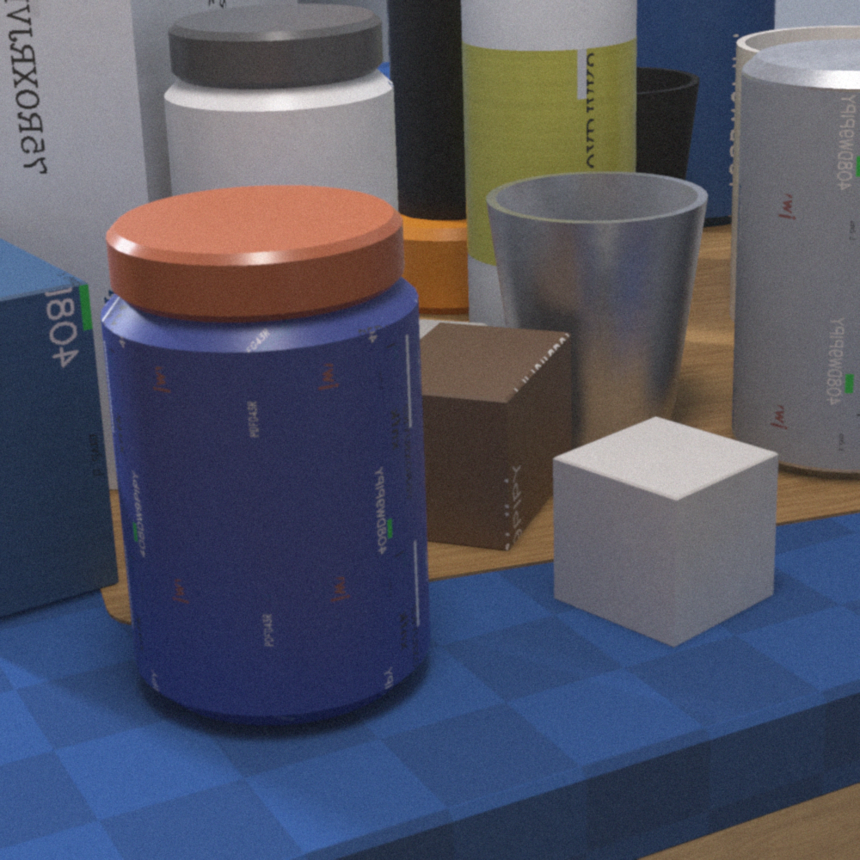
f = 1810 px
(1) What's the range from the camera to the jar seen at (268,450)? (Unit: metres) Leave out the unit.
Solution: 0.386
(2) How far does the camera sit from the box seen at (492,429)? (Unit: metres) Leave out the unit.
Solution: 0.490
(3) What distance separates the cube seen at (665,528) from the camera? (Unit: metres) Leave out the unit.
Solution: 0.439
(4) Camera-to-cup seen at (603,284) range? (Unit: metres) Leave out the unit.
Solution: 0.539
(5) Could you check which is nearer to the camera, point (285,407) or point (62,125)?
Solution: point (285,407)
